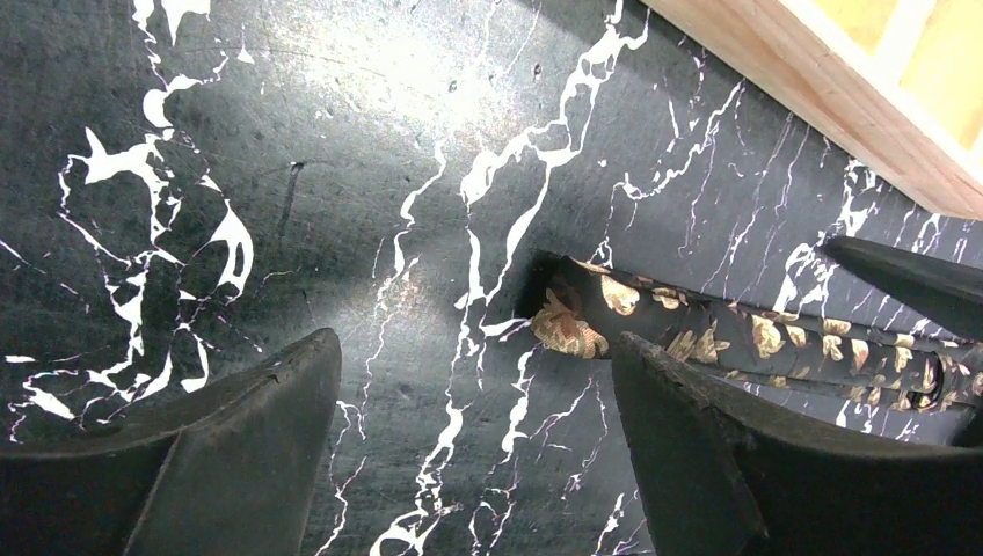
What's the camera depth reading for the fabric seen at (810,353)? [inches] About 10.4 inches.
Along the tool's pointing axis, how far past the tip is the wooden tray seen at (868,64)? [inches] About 4.0 inches.
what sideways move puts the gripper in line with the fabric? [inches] 7.0 inches to the right.
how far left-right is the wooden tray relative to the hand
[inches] 5.9 inches to the right.
